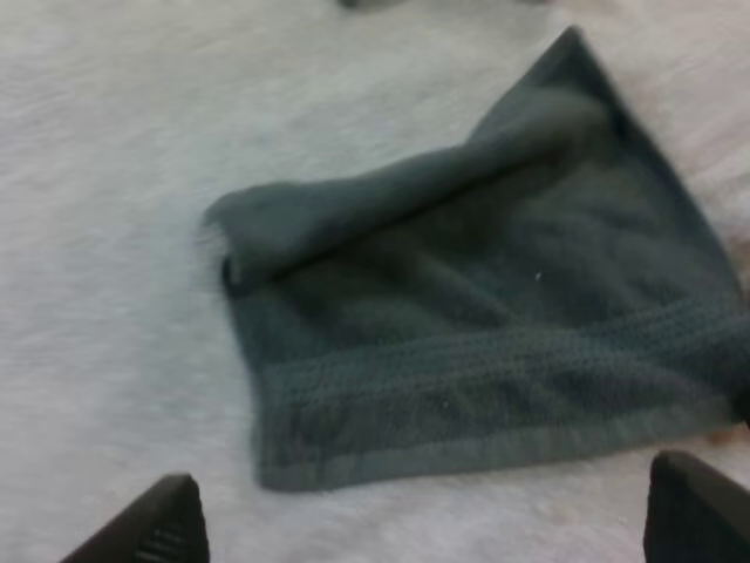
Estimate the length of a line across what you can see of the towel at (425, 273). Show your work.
Real span ~ 27.2 cm
Edge pixels: (231, 312), (704, 218)
Span in the image = sqrt((704 - 231)**2 + (312 - 218)**2) = 482 px
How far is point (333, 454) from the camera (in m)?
0.324
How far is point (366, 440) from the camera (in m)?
0.328
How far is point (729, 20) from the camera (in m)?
0.495
